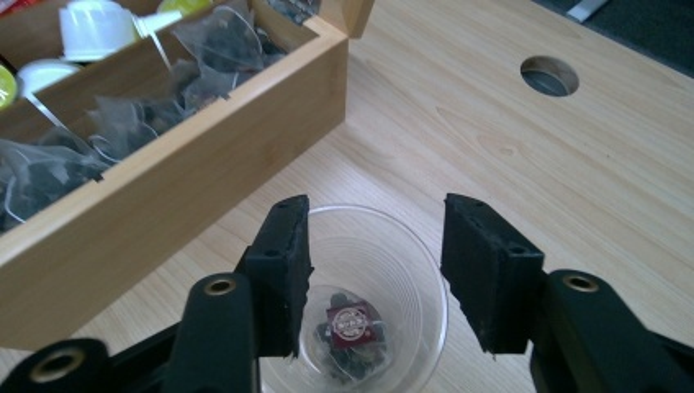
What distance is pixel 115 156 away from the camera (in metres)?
0.183

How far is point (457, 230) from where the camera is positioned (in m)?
0.092

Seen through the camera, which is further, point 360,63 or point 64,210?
point 360,63

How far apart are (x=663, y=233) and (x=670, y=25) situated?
171.0 cm

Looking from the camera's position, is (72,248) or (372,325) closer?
(72,248)

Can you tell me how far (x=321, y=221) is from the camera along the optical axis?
0.231 metres

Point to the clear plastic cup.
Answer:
(374, 271)

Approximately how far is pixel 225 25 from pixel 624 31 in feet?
5.584

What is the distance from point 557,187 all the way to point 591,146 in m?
0.053

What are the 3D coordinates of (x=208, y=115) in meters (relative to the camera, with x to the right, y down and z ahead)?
(-0.068, -0.040, 0.175)

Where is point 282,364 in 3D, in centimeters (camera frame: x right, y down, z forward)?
(-3.4, 9.0, 19.0)

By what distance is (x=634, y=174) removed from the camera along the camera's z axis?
0.259 meters

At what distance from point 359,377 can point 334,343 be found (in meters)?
0.021

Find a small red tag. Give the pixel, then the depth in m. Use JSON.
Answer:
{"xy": [352, 325], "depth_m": 0.192}

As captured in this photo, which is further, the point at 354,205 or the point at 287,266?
the point at 354,205

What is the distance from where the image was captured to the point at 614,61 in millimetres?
316

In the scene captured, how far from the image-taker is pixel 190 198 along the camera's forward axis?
196 millimetres

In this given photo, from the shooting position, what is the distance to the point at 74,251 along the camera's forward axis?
6.23 inches

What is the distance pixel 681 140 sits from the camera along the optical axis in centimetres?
27.5
